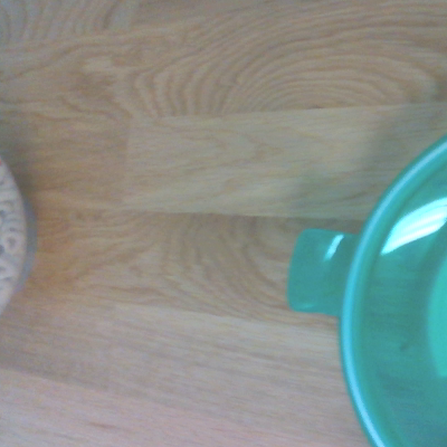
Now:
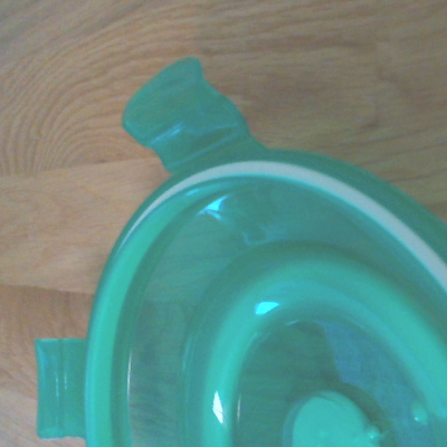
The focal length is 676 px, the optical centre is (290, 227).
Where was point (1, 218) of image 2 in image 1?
[166, 153]
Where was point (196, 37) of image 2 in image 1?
out of view
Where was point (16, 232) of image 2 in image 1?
[186, 166]
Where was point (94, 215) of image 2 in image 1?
[299, 151]
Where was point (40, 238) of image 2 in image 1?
[221, 171]
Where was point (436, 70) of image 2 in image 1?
out of view
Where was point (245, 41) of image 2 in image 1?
out of view
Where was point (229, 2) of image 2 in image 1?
out of view
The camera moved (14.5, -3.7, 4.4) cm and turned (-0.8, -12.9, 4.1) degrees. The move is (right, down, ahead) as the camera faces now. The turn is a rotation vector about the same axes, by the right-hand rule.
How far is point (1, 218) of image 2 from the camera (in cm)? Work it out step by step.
Same point in image 1: (166, 153)
Lens distortion: small
With the camera's turn undone = (166, 153) rotated by (0.8, 12.9, -4.1) degrees = (314, 148)
Disparity in x = 314 - 1 = 313 px
Pixels from centre = 314 - 290 = 24 px
Depth = (focal length × move right - pixels from centre × move ahead) / disparity = (676 × 14.5 - 24 × 4.4) / 313 = (9802 - 105.6) / 313 = 9696.4 / 313 = 31.0 cm
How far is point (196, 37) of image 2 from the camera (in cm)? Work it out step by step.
Same point in image 1: out of view, so can't triangulate
Estimated depth ≈ 20.7 cm
